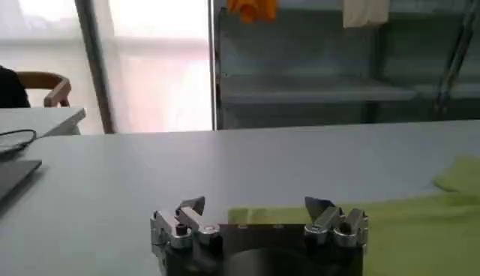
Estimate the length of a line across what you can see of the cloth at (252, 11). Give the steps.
True size ≈ 17.0 cm
Opposite edges: (229, 11), (275, 11)
Apparent size = 275 − 229 = 46 px
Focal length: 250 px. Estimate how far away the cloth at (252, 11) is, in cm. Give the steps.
Distance from the camera = focal length × true size / apparent size = 250 × 17.0 / 46 = 92.4 cm
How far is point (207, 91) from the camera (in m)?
1.585
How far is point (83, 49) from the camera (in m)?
1.456
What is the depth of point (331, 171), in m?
0.361
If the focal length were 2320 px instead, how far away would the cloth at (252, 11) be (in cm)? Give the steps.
Distance from the camera = focal length × true size / apparent size = 2320 × 17.0 / 46 = 857.4 cm
